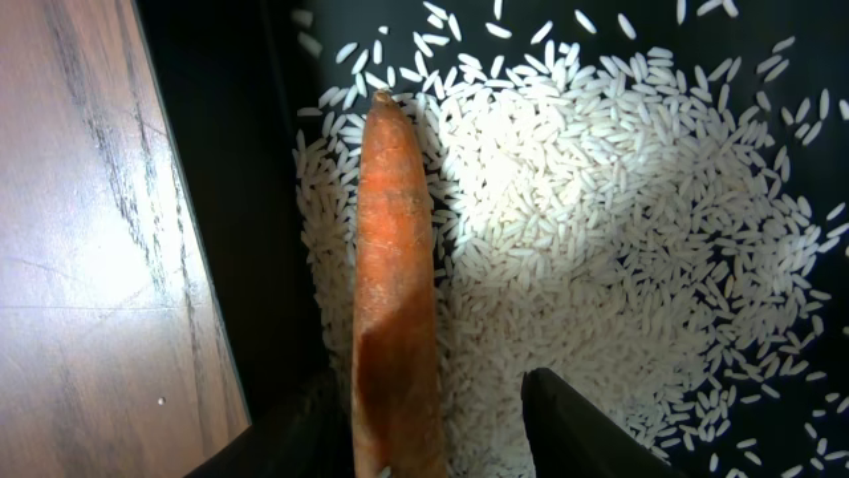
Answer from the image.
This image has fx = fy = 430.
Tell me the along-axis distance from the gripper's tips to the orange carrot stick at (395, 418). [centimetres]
Roughly 0.5 cm ahead of the tips.
